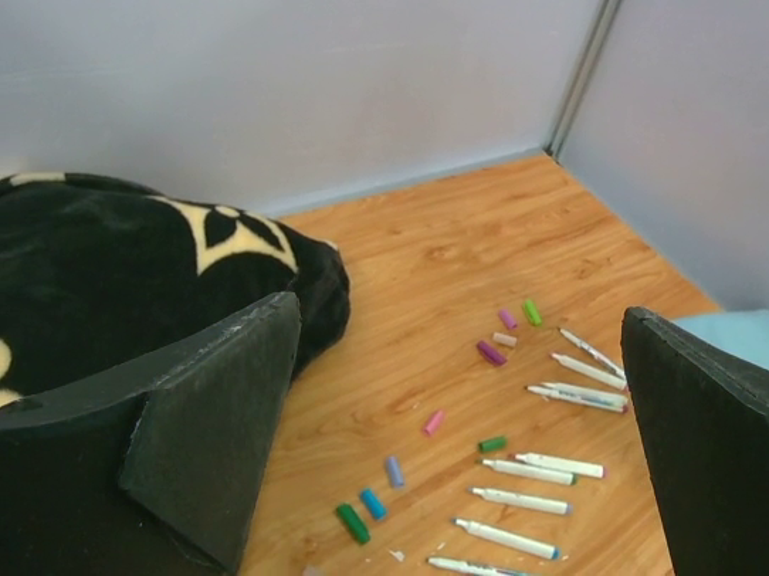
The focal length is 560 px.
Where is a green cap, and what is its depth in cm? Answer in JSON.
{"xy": [348, 515], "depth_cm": 52.5}
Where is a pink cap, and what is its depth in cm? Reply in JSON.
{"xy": [437, 419], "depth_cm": 62.6}
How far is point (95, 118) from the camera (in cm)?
59.3
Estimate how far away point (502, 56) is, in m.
0.900
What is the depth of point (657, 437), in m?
0.119
